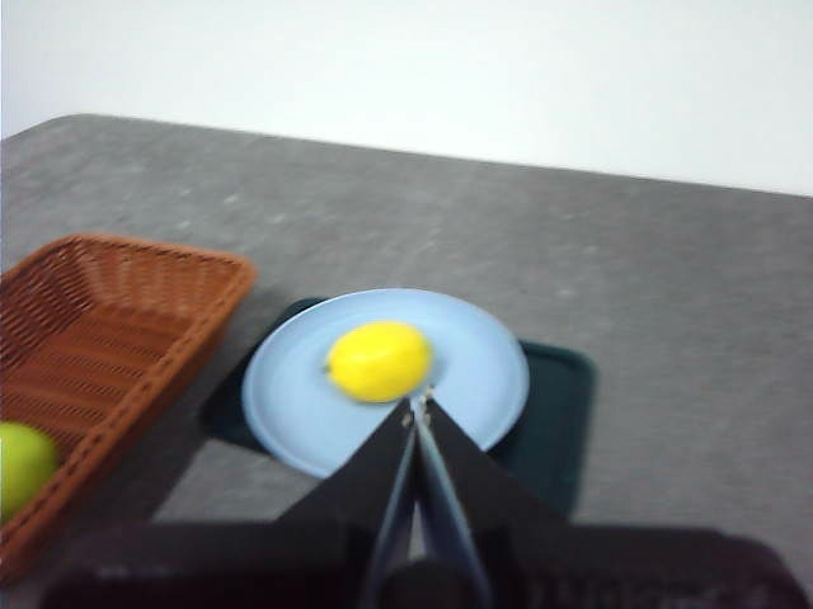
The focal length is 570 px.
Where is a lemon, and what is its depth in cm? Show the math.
Position in the image: (379, 360)
Endpoints: (327, 361), (431, 361)
Apparent span = 431 − 327 = 104 px
Actual span ≈ 7.3 cm
Distance = focal length × actual span ÷ apparent span = 570 × 7.3 ÷ 104 = 40.0 cm
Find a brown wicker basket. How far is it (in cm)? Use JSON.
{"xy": [111, 320], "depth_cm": 49.1}
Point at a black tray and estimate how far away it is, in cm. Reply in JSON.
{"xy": [540, 451], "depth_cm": 38.4}
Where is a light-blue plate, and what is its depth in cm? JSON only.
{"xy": [300, 418], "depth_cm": 40.2}
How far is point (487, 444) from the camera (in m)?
0.359
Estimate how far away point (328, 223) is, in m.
0.642
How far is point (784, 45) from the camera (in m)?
0.600
